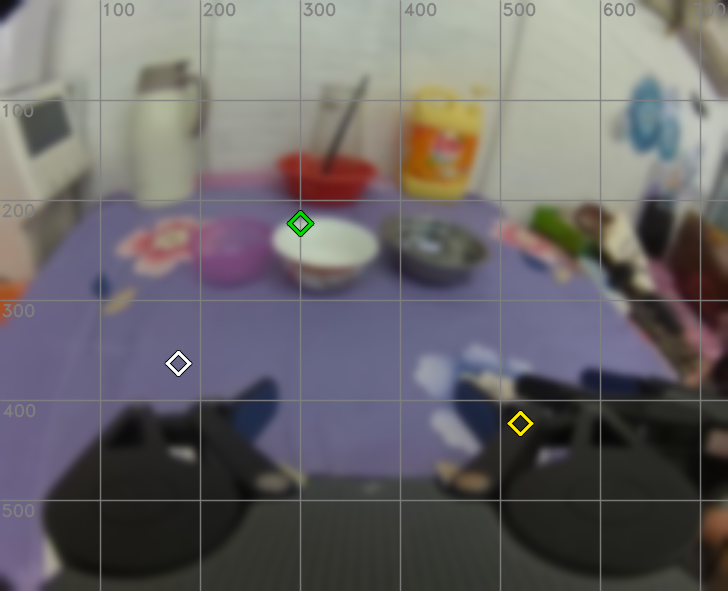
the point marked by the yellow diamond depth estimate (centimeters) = 8.5
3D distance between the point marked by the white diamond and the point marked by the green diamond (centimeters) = 21.2
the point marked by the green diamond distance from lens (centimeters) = 38.4
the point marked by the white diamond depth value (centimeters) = 25.1
